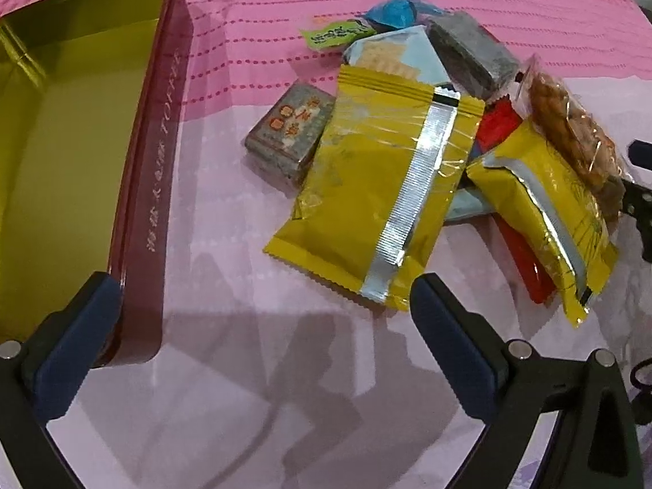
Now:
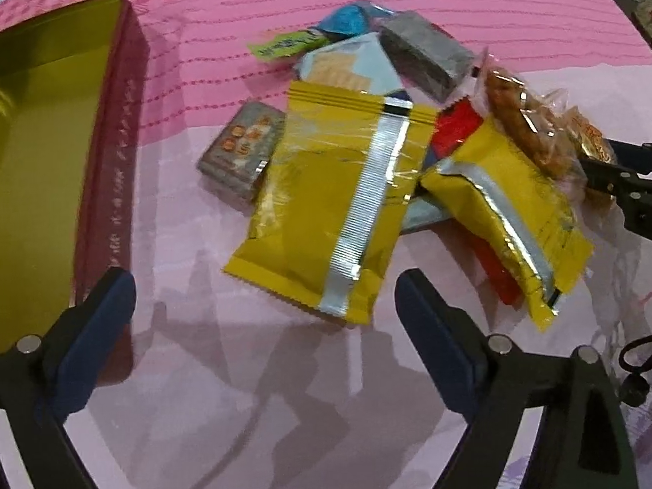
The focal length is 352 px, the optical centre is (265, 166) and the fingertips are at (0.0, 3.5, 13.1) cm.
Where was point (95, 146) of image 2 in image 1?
[140, 118]
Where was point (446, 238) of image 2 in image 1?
[485, 232]
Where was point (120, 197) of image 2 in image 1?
[161, 170]
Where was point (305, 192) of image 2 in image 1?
[353, 175]
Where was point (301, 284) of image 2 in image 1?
[343, 268]
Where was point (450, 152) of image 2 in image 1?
[493, 147]
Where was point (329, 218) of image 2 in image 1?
[377, 202]
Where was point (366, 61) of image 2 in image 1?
[415, 52]
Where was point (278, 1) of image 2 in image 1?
out of view
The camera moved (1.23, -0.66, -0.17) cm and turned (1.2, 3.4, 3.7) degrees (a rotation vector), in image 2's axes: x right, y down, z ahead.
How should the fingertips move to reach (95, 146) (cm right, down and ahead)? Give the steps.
In image 1: (140, 118)
Lens distortion: too large to triangulate
Depth by eye ≈ 14.5 cm
Right of the camera ≈ -7.6 cm
Down from the camera ≈ -0.9 cm
Offset = (right, down, depth) - fingertips = (-7.6, -0.9, 14.5) - (0.0, 3.5, 13.1) = (-7.6, -4.4, 1.4) cm
Between the fingers? no
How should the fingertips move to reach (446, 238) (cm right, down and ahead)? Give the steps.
In image 1: (485, 232)
Lens distortion: too large to triangulate
Depth by eye ≈ 16.3 cm
Right of the camera ≈ 9.4 cm
Down from the camera ≈ 3.8 cm
Offset = (right, down, depth) - fingertips = (9.4, 3.8, 16.3) - (0.0, 3.5, 13.1) = (9.4, 0.3, 3.2) cm
Between the fingers? no
